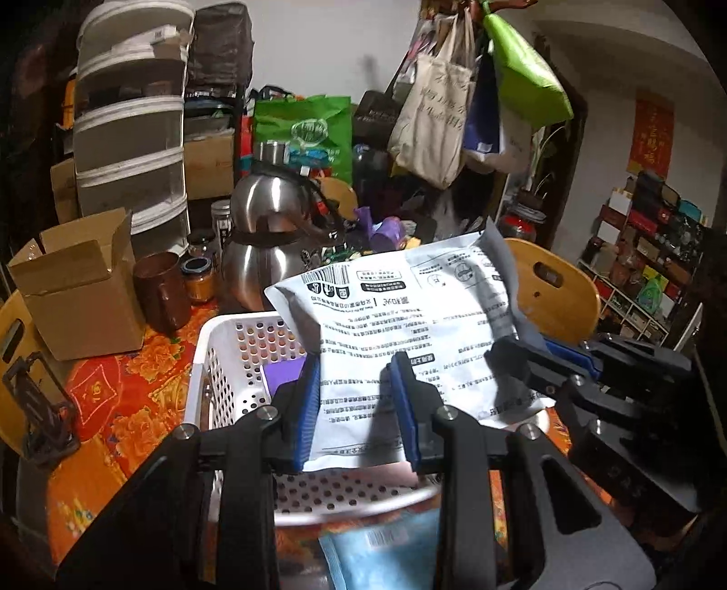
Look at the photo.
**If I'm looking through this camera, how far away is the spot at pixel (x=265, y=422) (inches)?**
2.9in.

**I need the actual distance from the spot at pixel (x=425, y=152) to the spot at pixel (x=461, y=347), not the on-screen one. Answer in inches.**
The distance is about 29.9in.

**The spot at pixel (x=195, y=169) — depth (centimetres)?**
The depth is 72.1cm.

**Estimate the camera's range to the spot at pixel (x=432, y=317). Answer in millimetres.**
Depth: 138mm.

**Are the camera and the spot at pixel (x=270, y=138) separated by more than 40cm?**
Yep

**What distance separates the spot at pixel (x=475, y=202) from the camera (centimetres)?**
Around 90.1cm.

